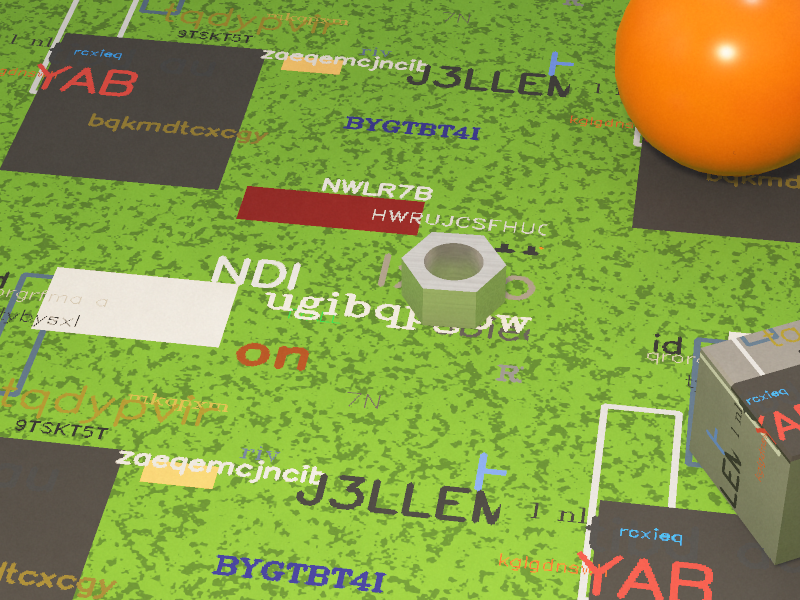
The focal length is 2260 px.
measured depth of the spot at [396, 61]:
74 cm
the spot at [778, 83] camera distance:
64 cm
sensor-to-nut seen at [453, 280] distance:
63 cm
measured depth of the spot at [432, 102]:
72 cm
